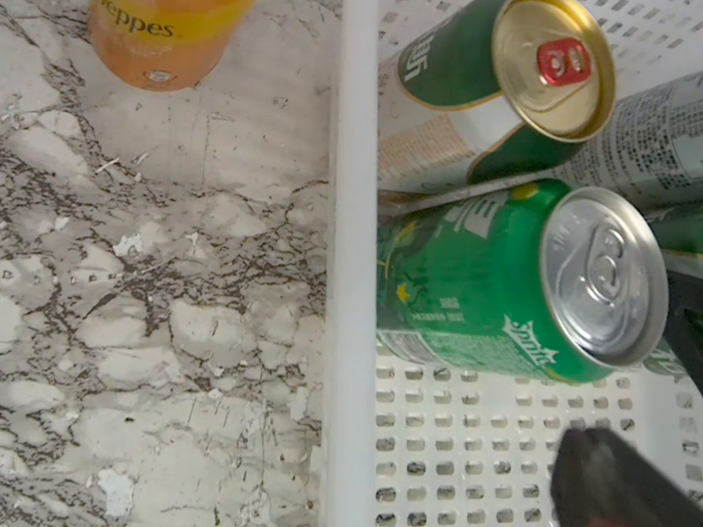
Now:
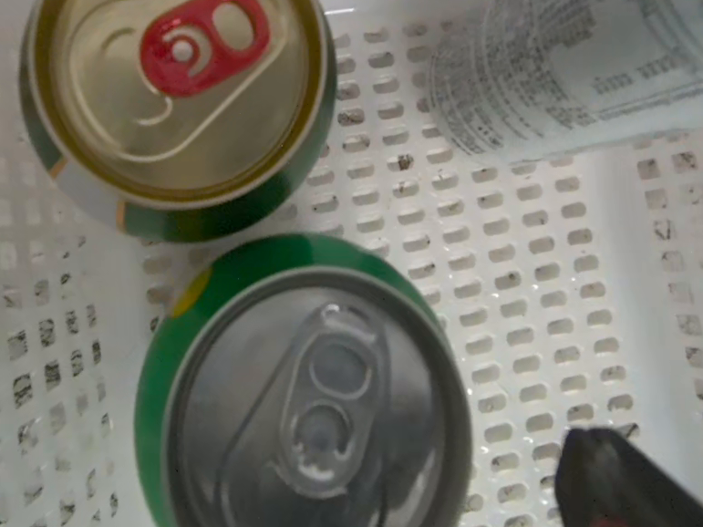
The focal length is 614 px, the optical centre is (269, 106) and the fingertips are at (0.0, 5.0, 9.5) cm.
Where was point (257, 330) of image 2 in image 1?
[577, 213]
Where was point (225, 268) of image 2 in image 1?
[544, 184]
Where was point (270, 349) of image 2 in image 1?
[583, 224]
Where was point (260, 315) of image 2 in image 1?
[580, 205]
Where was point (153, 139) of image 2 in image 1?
[537, 100]
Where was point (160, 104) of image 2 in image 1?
[542, 84]
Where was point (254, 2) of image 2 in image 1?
[586, 52]
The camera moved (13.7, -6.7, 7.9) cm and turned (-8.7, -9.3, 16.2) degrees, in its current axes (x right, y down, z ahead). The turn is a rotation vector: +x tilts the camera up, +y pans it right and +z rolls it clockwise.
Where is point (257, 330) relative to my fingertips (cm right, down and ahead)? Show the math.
In image 1: (577, 213)
Lens distortion: small
Corrected for the turn = (577, 213) rotated by (8.7, 9.3, -16.2) degrees = (718, 12)
Disparity in x = 718 - 257 = 461 px
Pixels from centre = 718 - 269 = 449 px
Depth = (focal length * move right - pixels from centre * move ahead) / disparity = (614 * 13.7 - 449 * 7.9) / 461 = (8411.8 - 3547.1) / 461 = 4864.7 / 461 = 10.6 cm
Right of the camera ~ -0.2 cm
Down from the camera ~ 3.6 cm
Offset = (right, down, depth) - fingertips = (-0.2, 3.6, 10.6) - (0.0, 5.0, 9.5) = (-0.2, -1.4, 1.1) cm
Would the fingertips close on that exact spot? no
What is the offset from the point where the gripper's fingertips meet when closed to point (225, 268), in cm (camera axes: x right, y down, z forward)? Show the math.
In image 1: (544, 184)
Lens distortion: small
Corrected for the turn = (544, 184) rotated by (8.7, 9.3, -16.2) degrees = (673, -8)
Disparity in x = 673 - 225 = 448 px
Pixels from centre = 673 - 269 = 404 px
Depth = (focal length * move right - pixels from centre * move ahead) / disparity = (614 * 13.7 - 404 * 7.9) / 448 = (8411.8 - 3191.6) / 448 = 5220.2 / 448 = 11.7 cm
Right of the camera ~ -0.8 cm
Down from the camera ~ 2.9 cm
Offset = (right, down, depth) - fingertips = (-0.8, 2.9, 11.7) - (0.0, 5.0, 9.5) = (-0.8, -2.1, 2.2) cm
Would the fingertips close on that exact spot? no
